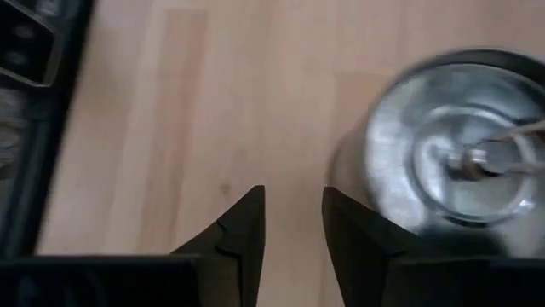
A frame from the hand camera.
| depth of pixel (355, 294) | 3.0 inches. |
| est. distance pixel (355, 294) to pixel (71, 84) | 9.1 inches. |
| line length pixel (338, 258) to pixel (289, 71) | 5.4 inches. |
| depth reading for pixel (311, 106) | 7.3 inches. |
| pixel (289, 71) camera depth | 7.5 inches. |
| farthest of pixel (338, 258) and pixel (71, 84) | Pixel (71, 84). |
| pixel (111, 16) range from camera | 8.3 inches. |
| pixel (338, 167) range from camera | 7.0 inches. |
